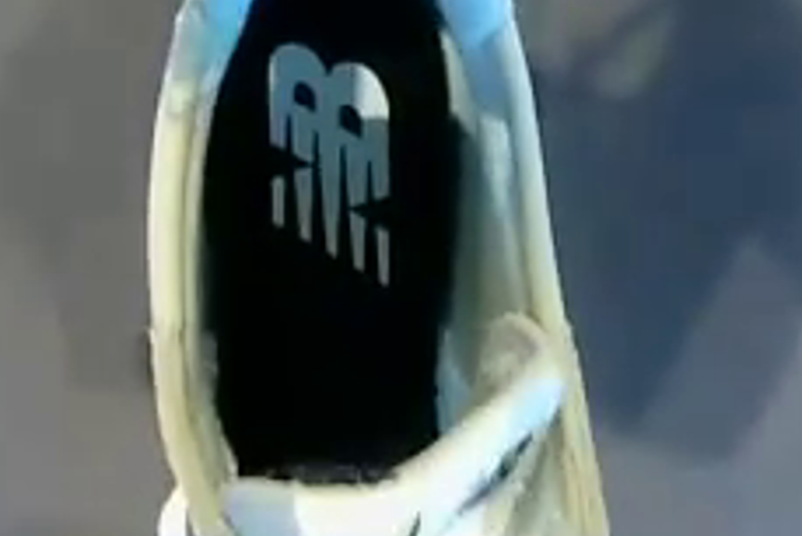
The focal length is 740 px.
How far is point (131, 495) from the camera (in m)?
0.225
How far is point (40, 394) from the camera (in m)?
0.213
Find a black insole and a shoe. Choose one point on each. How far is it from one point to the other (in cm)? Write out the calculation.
Black insole: at (330, 169), depth ≈ 17.1 cm
Shoe: at (362, 292), depth ≈ 18.1 cm
Difference across the image ≈ 3.0 cm
Depth difference = 18.1 - 17.1 = 1.0 cm
Total distance = √(difference across the image² + depth difference²) = √(3.0² + 1.0²) = 3.2 cm
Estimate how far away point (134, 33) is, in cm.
19.3
